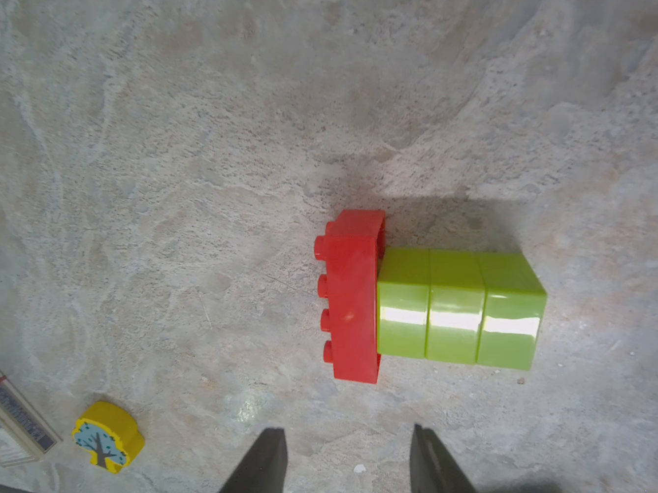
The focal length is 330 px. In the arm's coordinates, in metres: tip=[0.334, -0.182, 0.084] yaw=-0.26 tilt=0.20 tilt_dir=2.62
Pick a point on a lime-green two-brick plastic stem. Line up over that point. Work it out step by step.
Lime-green two-brick plastic stem: pixel (462, 304)
Spot straight below the gripper: (369, 346)
Gap right in the picture ~ 0.032 m
Gap up in the picture ~ 0.023 m
Picture right, in the arm's axes = (cos(yaw), sin(yaw)) = (cos(-0.26), sin(-0.26)) = (0.966, -0.257)
Picture up, in the arm's axes = (-sin(yaw), cos(yaw)) = (0.257, 0.966)
Move = gap right * picture right + gap up * picture up = 0.032 * (0.966, -0.257) + 0.023 * (0.257, 0.966) = (0.037, 0.014) m
Target = tip + move = (0.334, -0.182) + (0.037, 0.014) = (0.371, -0.168) m
Length of the move = sqrt(0.037**2 + 0.014**2) = 0.040 m
Already lined up (within 0.02 m)? 0.040 >= 0.02, so no
